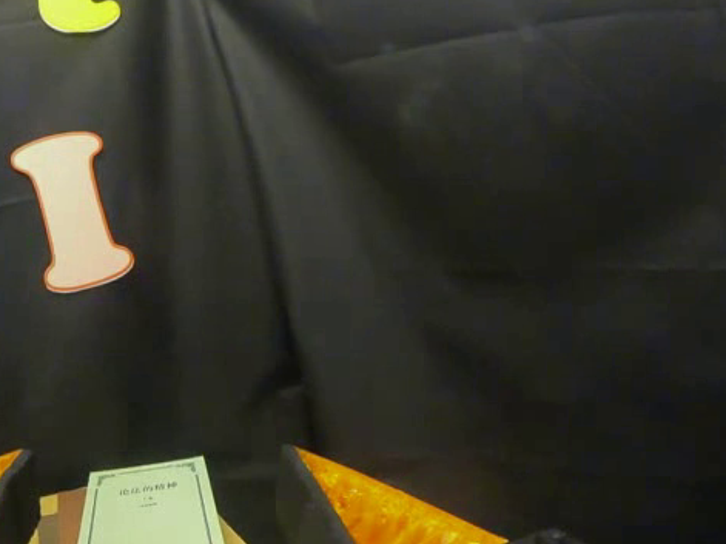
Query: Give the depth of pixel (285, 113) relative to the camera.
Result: Around 75.9cm.
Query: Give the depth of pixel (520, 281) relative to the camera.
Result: Around 76.8cm.
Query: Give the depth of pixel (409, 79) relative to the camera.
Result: Around 70.7cm.
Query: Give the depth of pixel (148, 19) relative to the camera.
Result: Around 75.2cm.
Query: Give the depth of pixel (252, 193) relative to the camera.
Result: Around 82.2cm.
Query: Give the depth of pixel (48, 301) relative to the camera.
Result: Around 70.2cm.
